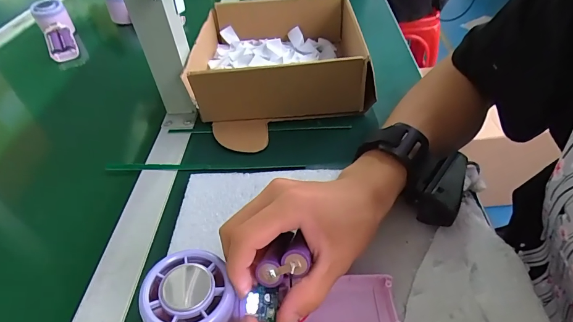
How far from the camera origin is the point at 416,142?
0.952ft

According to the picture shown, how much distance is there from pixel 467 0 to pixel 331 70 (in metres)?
2.518

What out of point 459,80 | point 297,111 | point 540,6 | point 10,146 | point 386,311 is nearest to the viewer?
point 386,311

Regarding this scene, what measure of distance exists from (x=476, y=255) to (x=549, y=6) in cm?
19.1

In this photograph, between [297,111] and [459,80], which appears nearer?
[459,80]

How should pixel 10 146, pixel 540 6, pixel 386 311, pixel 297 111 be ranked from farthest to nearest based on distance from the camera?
pixel 10 146 > pixel 297 111 > pixel 540 6 > pixel 386 311

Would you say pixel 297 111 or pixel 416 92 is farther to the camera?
pixel 297 111

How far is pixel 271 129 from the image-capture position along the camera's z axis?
41.6cm

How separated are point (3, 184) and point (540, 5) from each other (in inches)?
38.32

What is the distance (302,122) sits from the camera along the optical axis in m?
0.426

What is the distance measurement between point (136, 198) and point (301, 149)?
0.595 feet

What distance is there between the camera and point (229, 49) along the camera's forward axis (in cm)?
53.7

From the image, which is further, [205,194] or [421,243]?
[205,194]

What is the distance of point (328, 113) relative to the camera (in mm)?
426

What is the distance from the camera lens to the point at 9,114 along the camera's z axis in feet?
2.392

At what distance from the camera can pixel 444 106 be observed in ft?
1.086

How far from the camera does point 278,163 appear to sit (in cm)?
37.6

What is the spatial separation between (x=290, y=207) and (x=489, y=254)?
170mm

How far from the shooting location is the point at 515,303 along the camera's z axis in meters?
0.240

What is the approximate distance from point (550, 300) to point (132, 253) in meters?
0.378

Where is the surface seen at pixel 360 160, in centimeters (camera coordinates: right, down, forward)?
(6.5, -0.1, 30.2)

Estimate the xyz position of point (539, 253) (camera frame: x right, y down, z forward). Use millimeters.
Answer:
(249, 91, 336)

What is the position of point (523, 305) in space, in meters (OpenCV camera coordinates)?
(0.166, 0.101, 0.239)
